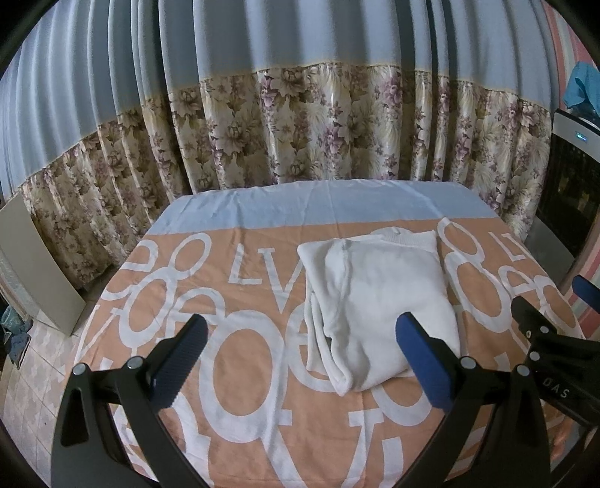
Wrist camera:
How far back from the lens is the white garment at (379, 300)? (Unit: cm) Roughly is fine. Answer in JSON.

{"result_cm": 28}

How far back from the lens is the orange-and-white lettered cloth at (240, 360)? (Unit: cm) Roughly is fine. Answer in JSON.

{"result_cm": 27}

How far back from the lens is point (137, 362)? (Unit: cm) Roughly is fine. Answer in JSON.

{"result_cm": 6}

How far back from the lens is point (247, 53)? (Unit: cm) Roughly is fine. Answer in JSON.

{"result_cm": 61}

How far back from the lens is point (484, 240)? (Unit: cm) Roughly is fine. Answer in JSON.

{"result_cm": 42}

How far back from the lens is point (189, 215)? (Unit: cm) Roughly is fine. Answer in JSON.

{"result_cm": 60}

